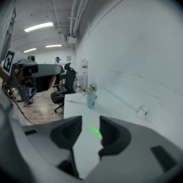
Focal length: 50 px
**Question:** Figure out whether the green stick at 95,131 or the spot at 106,94 is nearer the camera.
**Answer:** It's the green stick at 95,131.

**Question:** Figure out whether the spot at 95,104 or the spot at 106,43 is nearer the camera.
**Answer:** It's the spot at 95,104.

**Question:** Figure out whether the spot at 70,65 or the spot at 75,110 is nearer the camera.
**Answer:** It's the spot at 75,110.

**Question:** Figure out whether the spot at 92,90 or the spot at 118,100 is nearer the camera.
**Answer:** It's the spot at 92,90.

